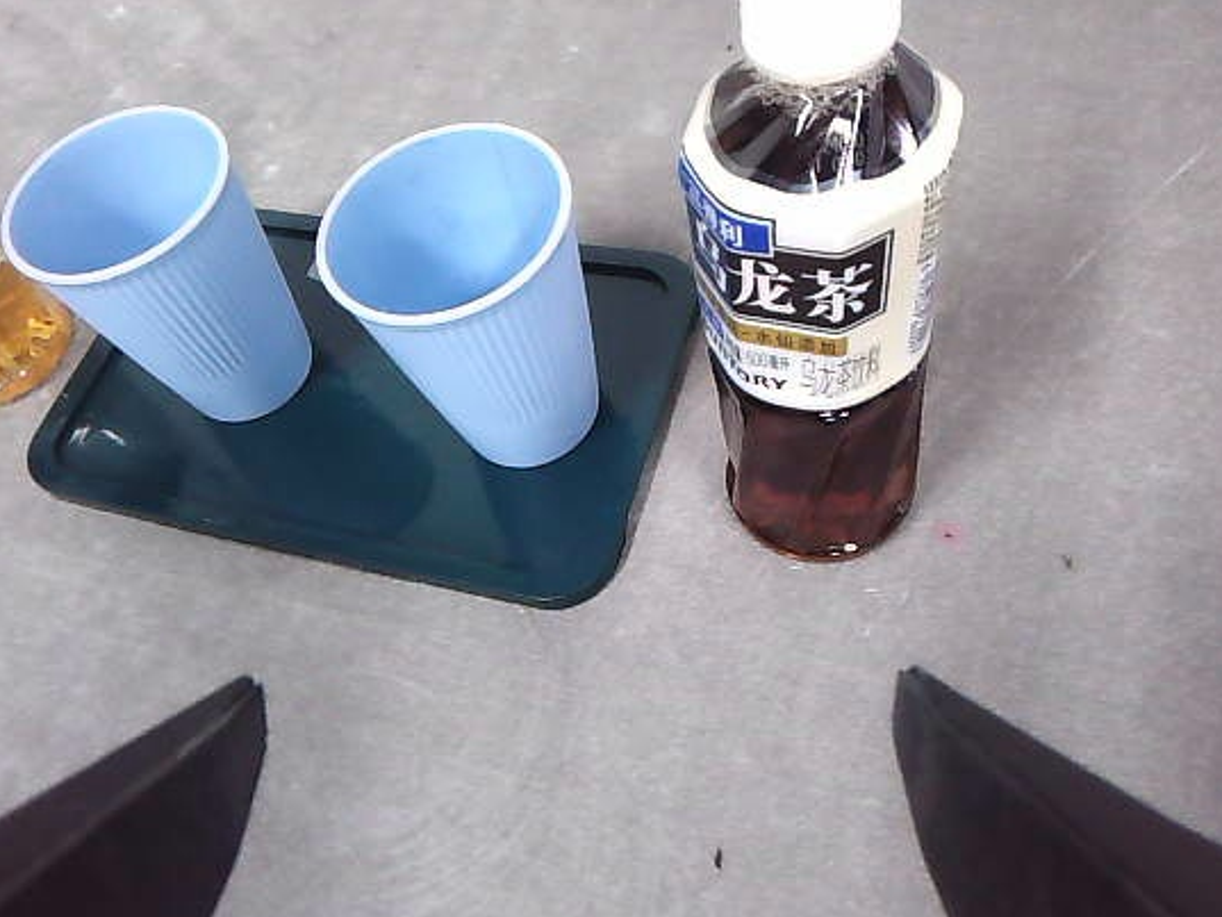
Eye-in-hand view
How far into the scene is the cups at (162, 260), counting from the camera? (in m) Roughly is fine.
0.34

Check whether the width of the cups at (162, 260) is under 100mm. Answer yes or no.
Yes

